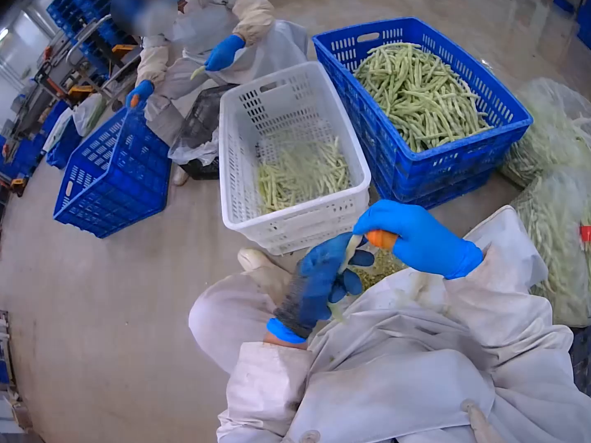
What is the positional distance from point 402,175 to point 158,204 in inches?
46.67

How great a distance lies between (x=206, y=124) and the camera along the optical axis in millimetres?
1207

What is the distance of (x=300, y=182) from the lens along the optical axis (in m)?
1.020

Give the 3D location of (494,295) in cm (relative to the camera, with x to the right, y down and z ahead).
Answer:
(21.4, 7.6, 20.4)

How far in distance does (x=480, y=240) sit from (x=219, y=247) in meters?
0.921

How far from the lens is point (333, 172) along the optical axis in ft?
3.174

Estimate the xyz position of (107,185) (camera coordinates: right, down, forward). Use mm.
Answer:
(-907, -193, 969)

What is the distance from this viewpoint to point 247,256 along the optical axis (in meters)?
0.908

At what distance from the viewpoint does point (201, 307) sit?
476 millimetres

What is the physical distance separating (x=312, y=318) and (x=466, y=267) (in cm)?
20.5

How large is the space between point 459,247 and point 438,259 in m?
0.029

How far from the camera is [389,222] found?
0.276 metres

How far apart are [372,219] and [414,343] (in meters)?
0.236

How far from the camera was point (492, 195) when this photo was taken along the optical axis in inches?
33.26

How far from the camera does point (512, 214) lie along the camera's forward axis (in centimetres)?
34.9

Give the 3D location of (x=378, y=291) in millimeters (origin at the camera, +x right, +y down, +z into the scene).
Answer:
(214, 181, 618)

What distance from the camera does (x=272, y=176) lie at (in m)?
1.025
